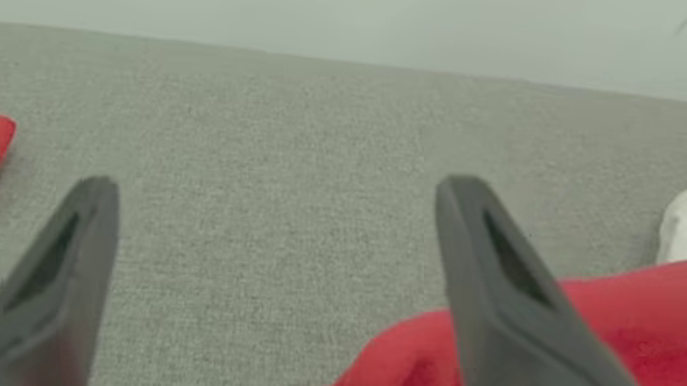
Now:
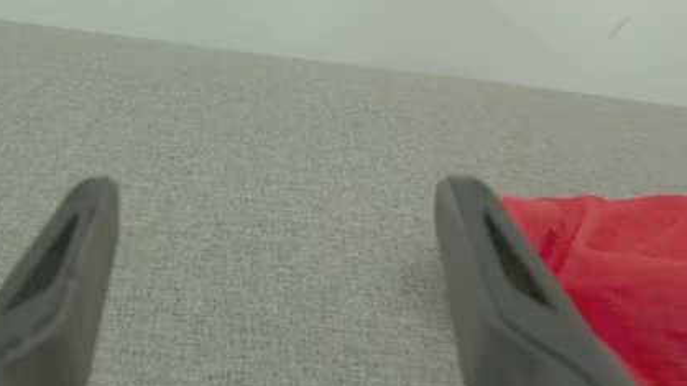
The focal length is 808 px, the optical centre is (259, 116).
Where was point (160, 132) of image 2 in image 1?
[229, 140]
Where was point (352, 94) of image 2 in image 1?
[417, 100]
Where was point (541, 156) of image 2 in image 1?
[612, 163]
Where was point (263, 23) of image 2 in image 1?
[322, 27]
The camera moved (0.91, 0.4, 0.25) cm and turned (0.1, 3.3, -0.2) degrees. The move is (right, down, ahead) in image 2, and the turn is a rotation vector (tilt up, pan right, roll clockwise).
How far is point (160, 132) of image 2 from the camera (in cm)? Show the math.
Same point in image 1: (229, 140)
Lens distortion: small
Without the rotation = (229, 140) rotated by (-0.1, -3.3, 0.2) degrees = (182, 141)
Disparity in x = 182 − 160 = 22 px
Pixels from centre = 182 − 259 = -77 px
Depth = (focal length × move right − pixels from centre × move ahead) / disparity = (808 × 0.91 − (-77) × 0.25) / 22 = (735.28 − (-19.25)) / 22 = 754.53 / 22 = 34.3 cm
